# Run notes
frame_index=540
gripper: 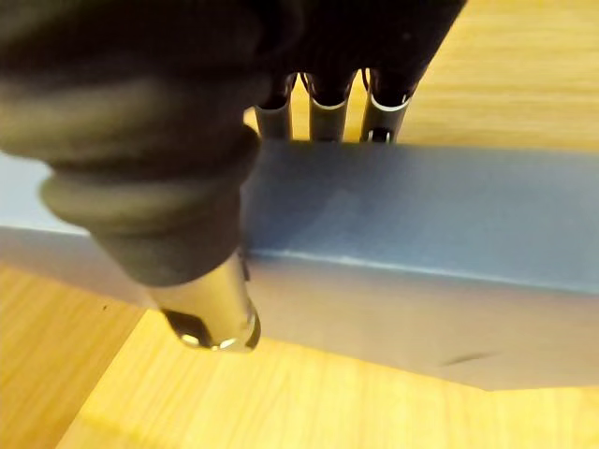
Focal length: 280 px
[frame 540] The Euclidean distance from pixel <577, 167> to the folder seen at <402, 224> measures 60 mm.
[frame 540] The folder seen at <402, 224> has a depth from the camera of 100 mm.
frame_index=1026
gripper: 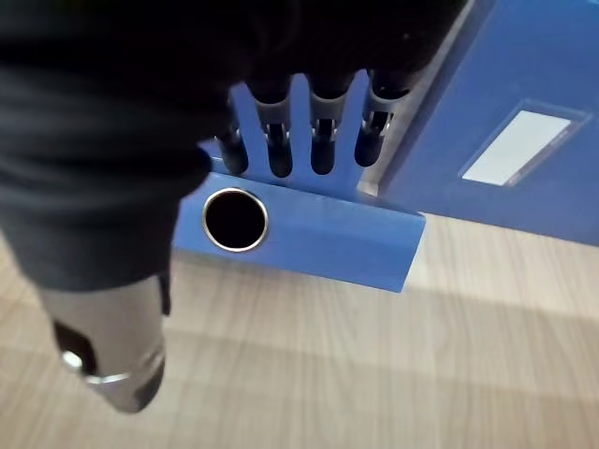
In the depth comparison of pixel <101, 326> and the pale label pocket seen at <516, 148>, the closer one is pixel <101, 326>.
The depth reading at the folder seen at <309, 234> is 194 mm.
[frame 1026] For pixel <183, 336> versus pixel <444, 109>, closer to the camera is pixel <444, 109>.
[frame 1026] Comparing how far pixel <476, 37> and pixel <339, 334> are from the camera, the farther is pixel <339, 334>.
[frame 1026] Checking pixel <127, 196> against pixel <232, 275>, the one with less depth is pixel <127, 196>.
